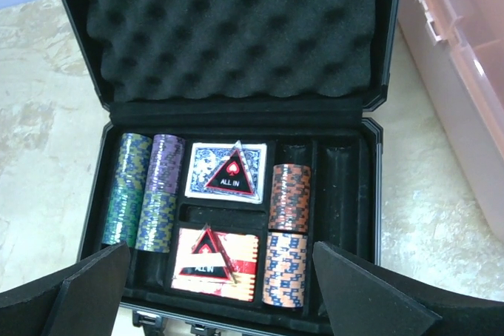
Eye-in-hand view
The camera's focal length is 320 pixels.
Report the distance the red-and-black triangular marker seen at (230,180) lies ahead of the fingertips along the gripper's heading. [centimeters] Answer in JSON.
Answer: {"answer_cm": 17.0}
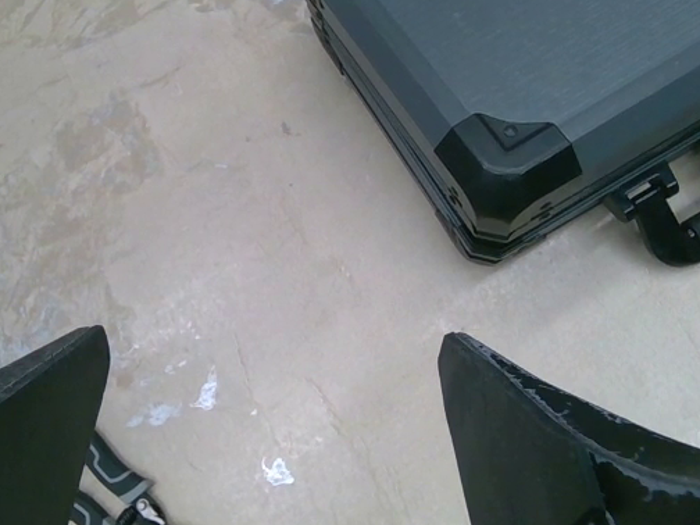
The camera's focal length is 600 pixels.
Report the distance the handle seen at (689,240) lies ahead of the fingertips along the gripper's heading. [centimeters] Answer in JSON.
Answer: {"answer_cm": 15.1}
